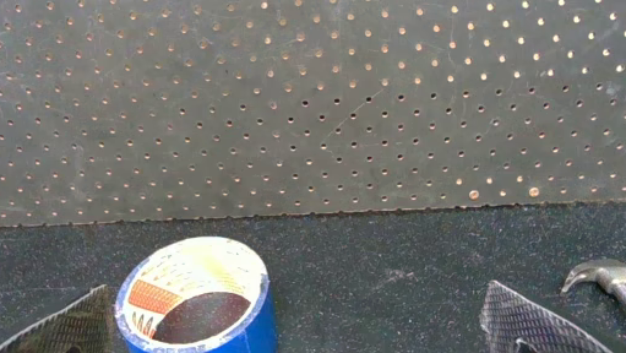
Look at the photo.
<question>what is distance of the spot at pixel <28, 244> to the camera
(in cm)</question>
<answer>36.9 cm.</answer>
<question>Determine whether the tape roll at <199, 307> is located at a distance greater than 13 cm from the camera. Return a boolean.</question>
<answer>True</answer>
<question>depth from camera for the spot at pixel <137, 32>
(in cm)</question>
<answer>31.0 cm.</answer>
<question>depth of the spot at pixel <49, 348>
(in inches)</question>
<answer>2.8 in.</answer>
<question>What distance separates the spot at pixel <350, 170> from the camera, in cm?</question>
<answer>35.7 cm.</answer>
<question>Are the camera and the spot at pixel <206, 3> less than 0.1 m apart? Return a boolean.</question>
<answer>False</answer>
